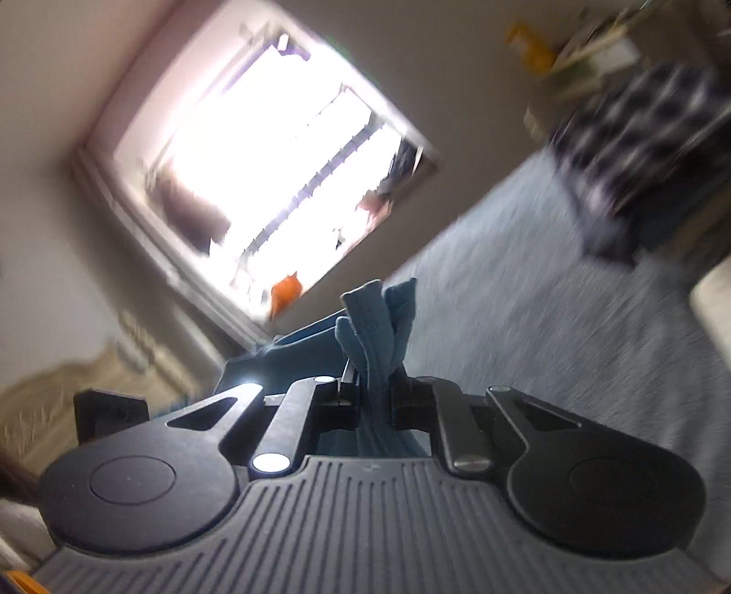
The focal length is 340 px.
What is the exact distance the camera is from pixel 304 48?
1943 millimetres

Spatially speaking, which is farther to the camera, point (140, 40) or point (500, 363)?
point (140, 40)

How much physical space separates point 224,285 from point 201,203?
0.668 metres

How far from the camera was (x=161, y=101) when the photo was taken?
180.8 cm

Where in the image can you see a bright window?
(274,160)

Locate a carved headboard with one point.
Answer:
(69, 402)

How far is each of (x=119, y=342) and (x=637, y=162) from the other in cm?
212.0

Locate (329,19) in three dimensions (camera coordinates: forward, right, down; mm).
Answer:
(1559, -252, -1563)

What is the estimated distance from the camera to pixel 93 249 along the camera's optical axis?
66.61 inches

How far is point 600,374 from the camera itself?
279mm

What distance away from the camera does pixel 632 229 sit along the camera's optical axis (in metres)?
0.262

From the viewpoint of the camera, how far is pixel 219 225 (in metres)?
2.272

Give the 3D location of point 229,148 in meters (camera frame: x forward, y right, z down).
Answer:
(2.343, -1.110, -1.054)

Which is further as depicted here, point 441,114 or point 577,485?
point 441,114

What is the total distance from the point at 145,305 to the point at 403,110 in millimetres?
1923

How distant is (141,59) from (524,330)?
265.5 centimetres

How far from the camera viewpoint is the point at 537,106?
5.204 ft

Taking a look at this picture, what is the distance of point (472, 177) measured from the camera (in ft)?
5.802
